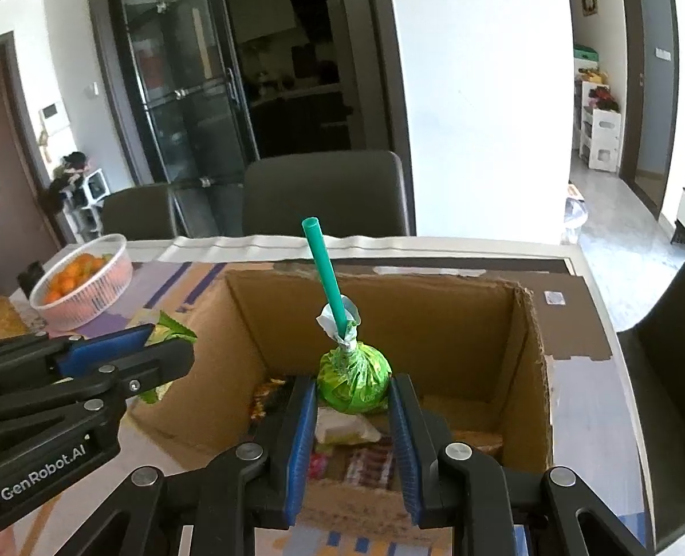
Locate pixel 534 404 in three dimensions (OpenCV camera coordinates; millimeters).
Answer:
(103, 67, 161)

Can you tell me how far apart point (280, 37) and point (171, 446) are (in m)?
3.81

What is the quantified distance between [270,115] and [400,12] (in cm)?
262.5

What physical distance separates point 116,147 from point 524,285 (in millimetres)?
2131

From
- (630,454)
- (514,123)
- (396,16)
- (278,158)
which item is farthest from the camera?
(514,123)

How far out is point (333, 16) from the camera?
1204 millimetres

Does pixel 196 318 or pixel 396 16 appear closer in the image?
pixel 196 318

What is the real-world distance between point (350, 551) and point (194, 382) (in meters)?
0.18

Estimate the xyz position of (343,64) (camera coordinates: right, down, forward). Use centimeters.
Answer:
(0.0, -93.1, 134.1)

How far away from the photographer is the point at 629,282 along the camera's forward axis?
1.40 metres

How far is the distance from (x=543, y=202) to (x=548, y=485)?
136.8 cm

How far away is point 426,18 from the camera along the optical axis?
91.4 centimetres

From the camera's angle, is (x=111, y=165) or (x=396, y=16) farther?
(x=111, y=165)

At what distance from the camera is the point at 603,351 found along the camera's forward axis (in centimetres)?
31.9

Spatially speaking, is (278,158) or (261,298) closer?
(261,298)

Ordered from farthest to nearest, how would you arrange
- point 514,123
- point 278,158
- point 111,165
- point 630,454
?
point 111,165
point 514,123
point 278,158
point 630,454

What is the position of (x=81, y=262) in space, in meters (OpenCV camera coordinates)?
(-0.567, -0.038, 0.615)

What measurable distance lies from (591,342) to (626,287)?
156.4 centimetres

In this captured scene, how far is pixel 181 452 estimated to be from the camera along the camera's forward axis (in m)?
0.18

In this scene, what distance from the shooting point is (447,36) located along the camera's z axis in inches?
36.70

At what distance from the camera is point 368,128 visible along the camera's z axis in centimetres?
144.0

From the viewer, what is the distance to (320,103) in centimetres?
307.2

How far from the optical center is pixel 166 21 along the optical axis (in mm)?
1242
